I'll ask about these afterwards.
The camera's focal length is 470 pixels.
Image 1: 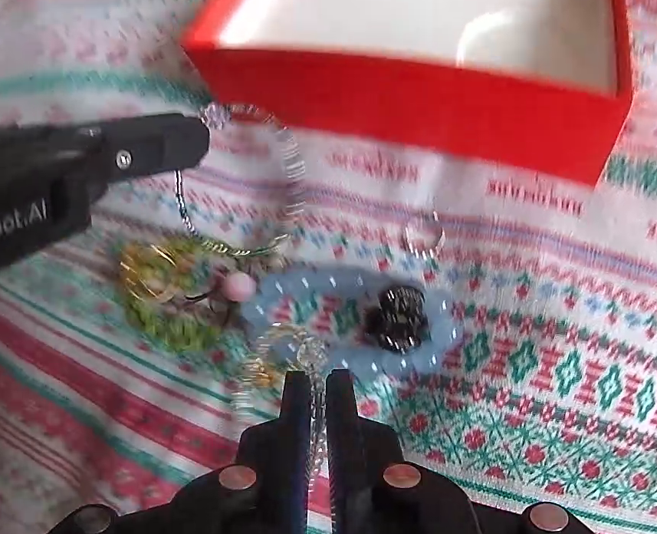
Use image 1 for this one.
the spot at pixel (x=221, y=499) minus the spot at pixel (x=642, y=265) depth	-8.0 centimetres
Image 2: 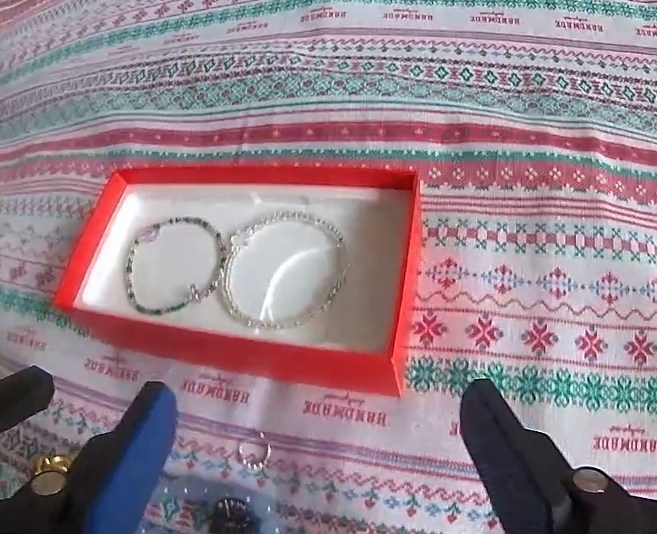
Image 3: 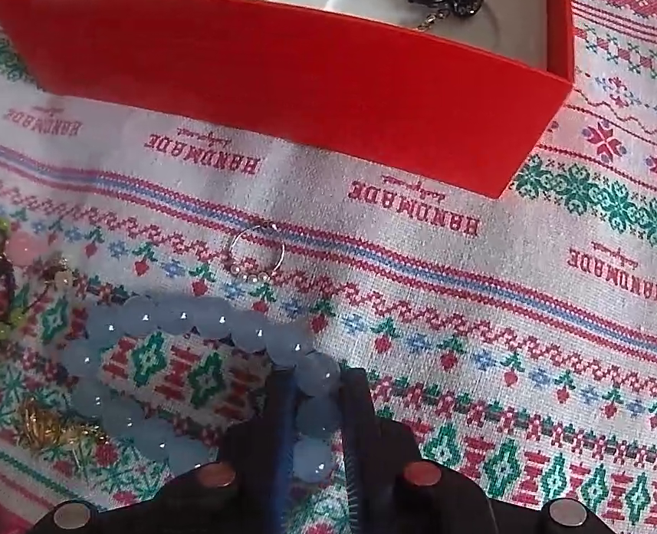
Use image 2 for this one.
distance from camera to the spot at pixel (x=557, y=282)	22.7 centimetres
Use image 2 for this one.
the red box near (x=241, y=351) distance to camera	20.5 centimetres
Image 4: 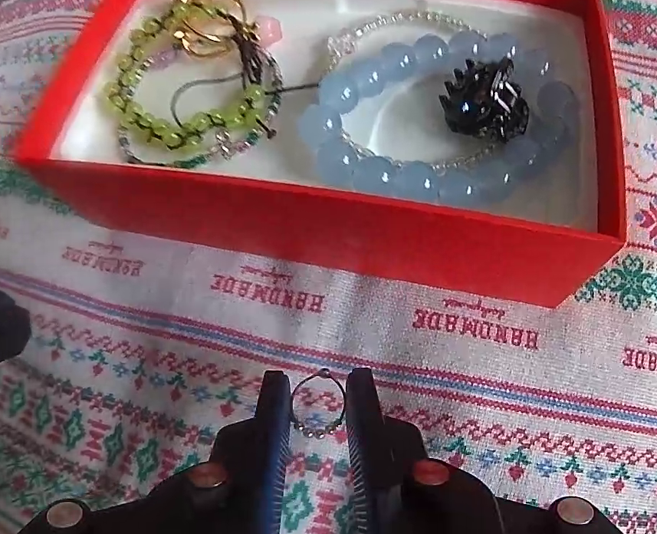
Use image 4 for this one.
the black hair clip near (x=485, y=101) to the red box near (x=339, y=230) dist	5.4 centimetres
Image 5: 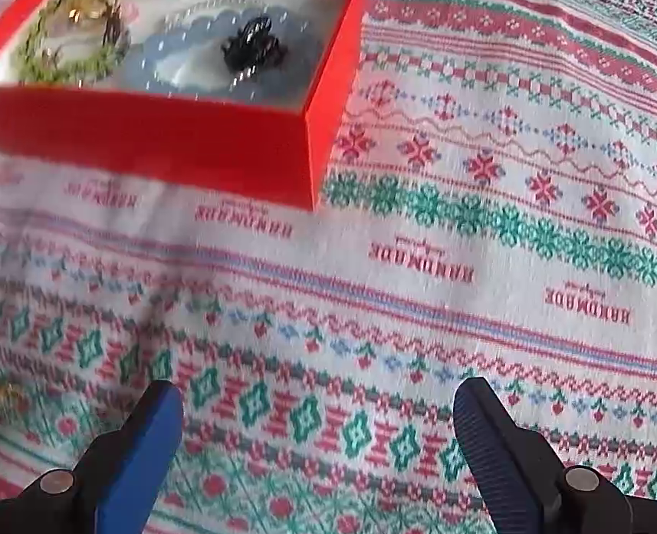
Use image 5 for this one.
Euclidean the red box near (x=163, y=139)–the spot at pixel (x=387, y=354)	11.4 centimetres
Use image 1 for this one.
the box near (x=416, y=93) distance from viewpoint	16.1 centimetres
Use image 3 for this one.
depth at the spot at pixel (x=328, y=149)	14.6 centimetres
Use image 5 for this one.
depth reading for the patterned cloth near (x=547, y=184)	19.0 centimetres
